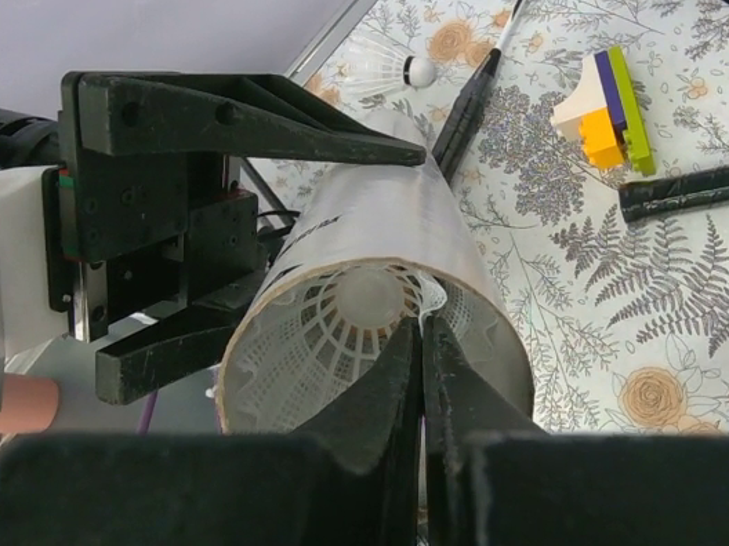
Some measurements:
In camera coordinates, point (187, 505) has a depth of 0.03 m.
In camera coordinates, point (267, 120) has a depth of 0.21 m.
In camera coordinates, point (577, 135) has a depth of 0.44 m.
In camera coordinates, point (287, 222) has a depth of 0.60 m.
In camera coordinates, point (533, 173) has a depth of 0.46 m.
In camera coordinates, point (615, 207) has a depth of 0.42 m.
